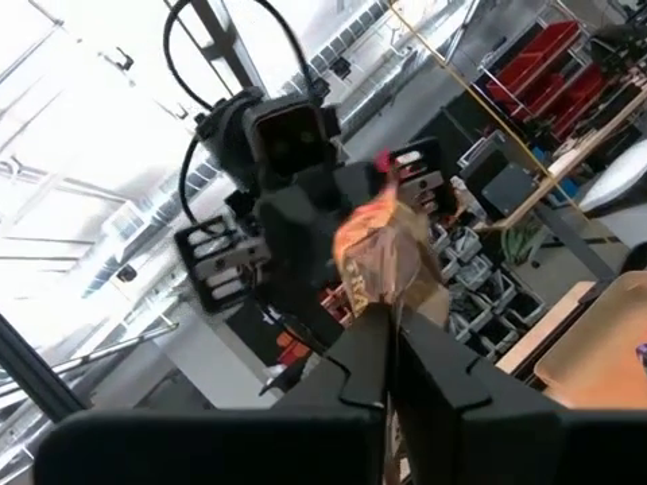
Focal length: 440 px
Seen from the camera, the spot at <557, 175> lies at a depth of 2.07 metres.
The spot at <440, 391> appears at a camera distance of 0.06 metres.
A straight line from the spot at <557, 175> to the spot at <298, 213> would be 2.19 metres long.
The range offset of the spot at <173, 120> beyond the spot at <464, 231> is 1.39 metres.
